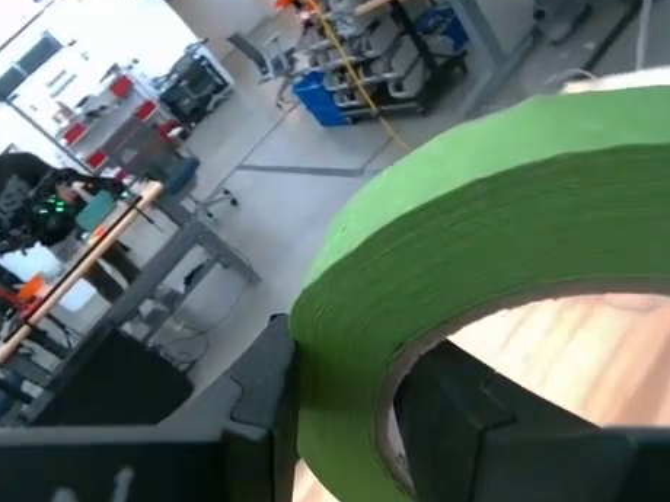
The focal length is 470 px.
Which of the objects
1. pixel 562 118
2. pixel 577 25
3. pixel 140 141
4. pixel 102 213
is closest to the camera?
pixel 562 118

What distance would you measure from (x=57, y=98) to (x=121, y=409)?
282.3 cm

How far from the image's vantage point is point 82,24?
153.71 inches

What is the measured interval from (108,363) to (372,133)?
2.258 meters

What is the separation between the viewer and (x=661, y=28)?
211.1 centimetres

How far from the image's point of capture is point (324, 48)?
126.14 inches

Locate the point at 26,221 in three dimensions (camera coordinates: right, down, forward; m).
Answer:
(-1.756, -0.167, 2.563)

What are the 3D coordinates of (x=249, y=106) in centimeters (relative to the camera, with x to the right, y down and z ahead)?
(-90.7, -152.3, 495.7)

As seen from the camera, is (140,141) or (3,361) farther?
(140,141)

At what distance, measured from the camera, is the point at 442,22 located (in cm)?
306.5

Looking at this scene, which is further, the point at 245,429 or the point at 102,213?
the point at 102,213

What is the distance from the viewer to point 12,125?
3.541 metres

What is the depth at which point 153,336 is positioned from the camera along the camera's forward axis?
9.137 feet

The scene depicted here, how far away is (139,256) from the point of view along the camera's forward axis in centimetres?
304.2

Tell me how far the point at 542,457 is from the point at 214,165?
4924mm

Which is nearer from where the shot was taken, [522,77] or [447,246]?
[447,246]

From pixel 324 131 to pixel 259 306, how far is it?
75.95 inches

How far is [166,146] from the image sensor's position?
3.957 metres

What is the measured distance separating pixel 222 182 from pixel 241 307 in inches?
87.25

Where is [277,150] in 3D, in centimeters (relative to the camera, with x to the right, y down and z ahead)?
(-55.8, -96.2, 451.6)

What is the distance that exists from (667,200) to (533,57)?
2986mm

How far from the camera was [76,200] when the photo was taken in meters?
2.813

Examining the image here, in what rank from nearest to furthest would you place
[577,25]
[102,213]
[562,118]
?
[562,118] < [577,25] < [102,213]
